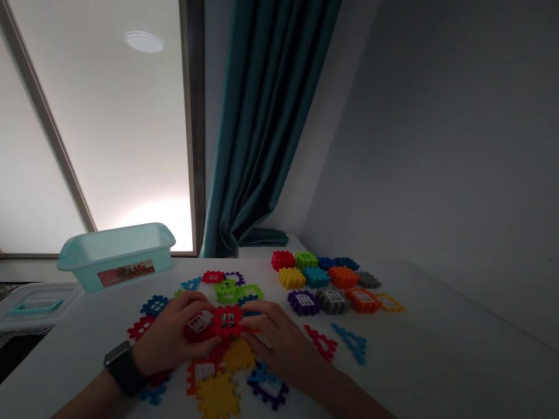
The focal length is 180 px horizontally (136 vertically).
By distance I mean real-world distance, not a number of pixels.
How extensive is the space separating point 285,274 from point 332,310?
12.4 cm

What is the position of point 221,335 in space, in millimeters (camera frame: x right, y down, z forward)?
(-85, 250, 260)

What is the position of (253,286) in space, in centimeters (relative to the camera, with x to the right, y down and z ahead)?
(-6.6, 25.7, 45.7)

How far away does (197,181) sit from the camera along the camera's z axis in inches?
38.52

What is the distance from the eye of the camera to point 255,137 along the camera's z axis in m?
0.802

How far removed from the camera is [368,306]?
46.5cm

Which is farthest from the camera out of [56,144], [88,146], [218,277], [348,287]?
[88,146]

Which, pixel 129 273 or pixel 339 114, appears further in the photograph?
pixel 339 114

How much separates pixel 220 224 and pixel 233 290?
2.103 feet

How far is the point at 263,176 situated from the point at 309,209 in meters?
0.487

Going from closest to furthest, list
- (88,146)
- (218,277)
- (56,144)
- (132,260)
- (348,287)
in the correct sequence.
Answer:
(132,260) < (218,277) < (348,287) < (56,144) < (88,146)

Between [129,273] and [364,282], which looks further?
[364,282]

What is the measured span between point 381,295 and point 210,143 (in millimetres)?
985

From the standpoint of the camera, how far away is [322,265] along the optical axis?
580mm

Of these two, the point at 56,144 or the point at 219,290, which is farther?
the point at 56,144

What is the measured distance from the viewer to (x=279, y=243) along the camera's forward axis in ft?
3.722

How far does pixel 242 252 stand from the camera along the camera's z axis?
103.9cm

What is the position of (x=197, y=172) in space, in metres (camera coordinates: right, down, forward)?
(-0.455, -0.282, 0.949)

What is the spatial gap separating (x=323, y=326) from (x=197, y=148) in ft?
3.298

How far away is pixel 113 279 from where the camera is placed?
1.110 ft

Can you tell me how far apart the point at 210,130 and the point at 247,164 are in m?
0.298

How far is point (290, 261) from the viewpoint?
528mm

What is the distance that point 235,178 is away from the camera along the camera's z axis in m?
0.868
